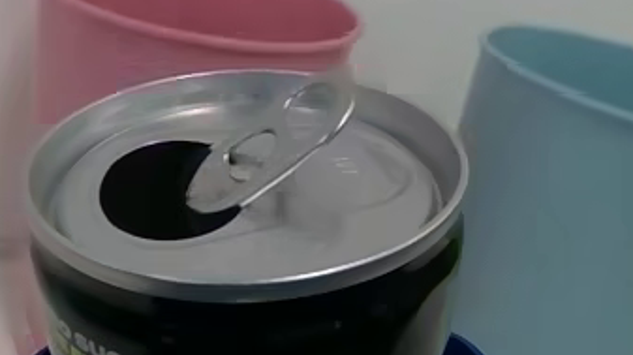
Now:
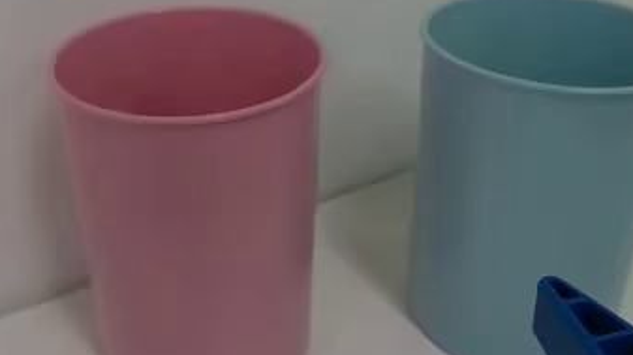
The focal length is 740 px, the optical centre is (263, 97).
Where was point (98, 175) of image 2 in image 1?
[60, 96]
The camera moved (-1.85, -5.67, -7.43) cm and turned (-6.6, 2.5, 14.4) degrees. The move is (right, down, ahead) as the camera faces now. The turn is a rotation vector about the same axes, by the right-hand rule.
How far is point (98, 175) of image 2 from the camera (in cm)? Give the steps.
Same point in image 1: (60, 96)
Lens distortion: small
Corrected for the turn = (60, 96) rotated by (6.6, -2.5, -14.4) degrees = (20, 66)
Disparity in y = 66 - 175 = -109 px
Pixels from centre = 66 - 97 = -31 px
Depth = (focal length * move down - pixels from centre * move ahead) / disparity = (740 * (-5.67) - (-31) * (-7.43)) / (-109) = (-4195.8 - 230.33) / (-109) = -4426.13 / (-109) = 40.6 cm
